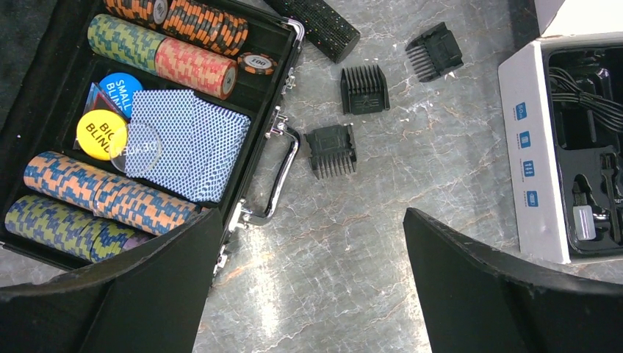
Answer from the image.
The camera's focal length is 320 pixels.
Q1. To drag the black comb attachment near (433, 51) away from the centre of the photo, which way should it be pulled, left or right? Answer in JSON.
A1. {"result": "right"}

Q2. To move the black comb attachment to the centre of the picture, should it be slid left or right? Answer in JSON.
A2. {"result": "left"}

